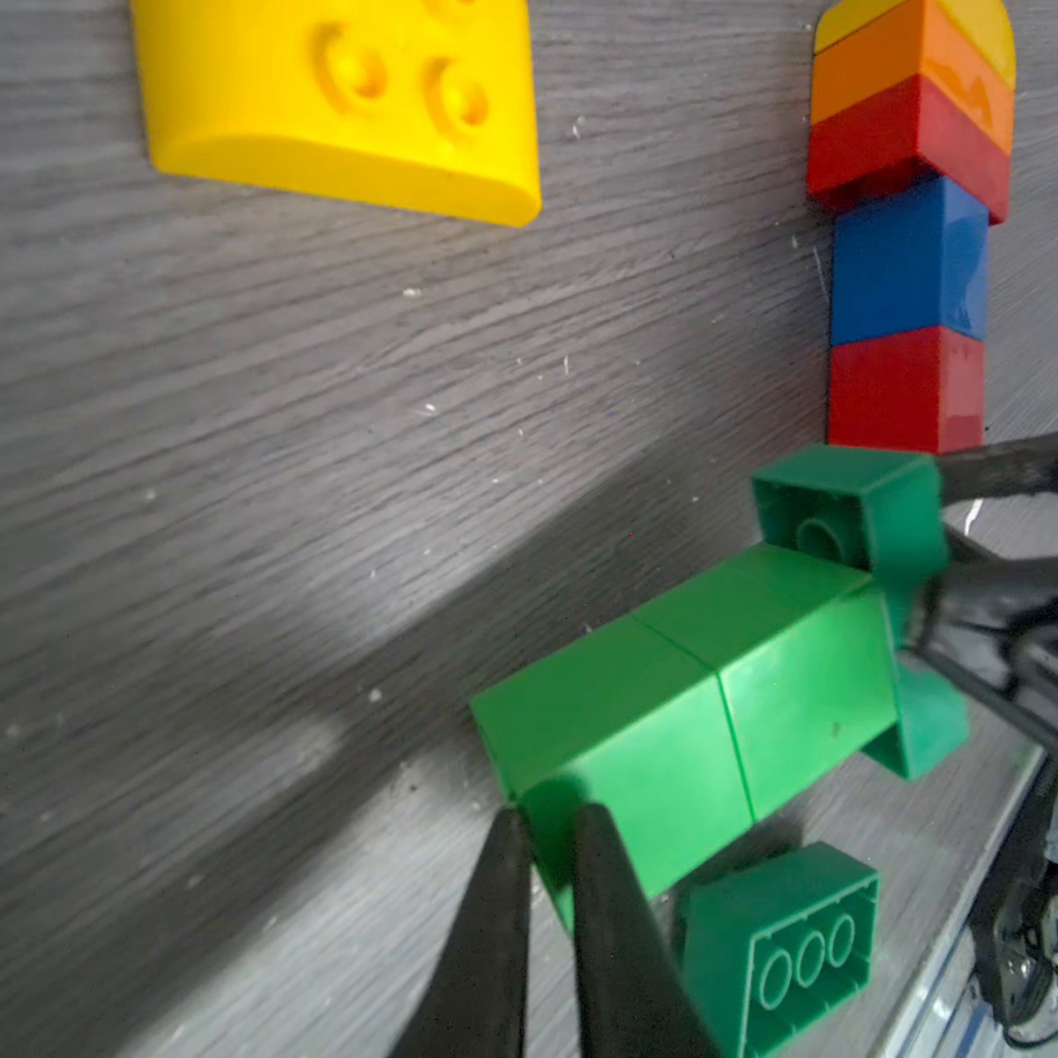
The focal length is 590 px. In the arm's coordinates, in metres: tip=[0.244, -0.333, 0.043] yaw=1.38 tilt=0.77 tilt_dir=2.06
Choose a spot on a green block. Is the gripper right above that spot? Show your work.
Green block: at (776, 960)
Spot straight below the gripper: (470, 788)
Gap right in the picture ~ 0.078 m
Gap up in the picture ~ -0.057 m
Picture right, in the arm's axes = (cos(yaw), sin(yaw)) = (cos(1.38), sin(1.38)) = (0.190, 0.982)
Picture up, in the arm's axes = (-sin(yaw), cos(yaw)) = (-0.982, 0.190)
Move = gap right * picture right + gap up * picture up = 0.078 * (0.190, 0.982) + (-0.057) * (-0.982, 0.190) = (0.071, 0.066) m
Target = tip + move = (0.244, -0.333) + (0.071, 0.066) = (0.315, -0.267) m
Distance to move = sqrt(0.071**2 + 0.066**2) = 0.097 m
Lined up (within 0.02 m)? 0.097 >= 0.02, so no
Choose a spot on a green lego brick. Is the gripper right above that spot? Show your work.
Green lego brick: at (776, 619)
Spot straight below the gripper: (470, 788)
Gap right in the picture ~ 0.038 m
Gap up in the picture ~ 0.032 m
Picture right, in the arm's axes = (cos(yaw), sin(yaw)) = (cos(1.38), sin(1.38)) = (0.190, 0.982)
Picture up, in the arm's axes = (-sin(yaw), cos(yaw)) = (-0.982, 0.190)
Move = gap right * picture right + gap up * picture up = 0.038 * (0.190, 0.982) + 0.032 * (-0.982, 0.190) = (-0.024, 0.043) m
Target = tip + move = (0.244, -0.333) + (-0.024, 0.043) = (0.220, -0.290) m
Distance to move = sqrt((-0.024)**2 + 0.043**2) = 0.049 m
Lined up (within 0.02 m)? 0.049 >= 0.02, so no
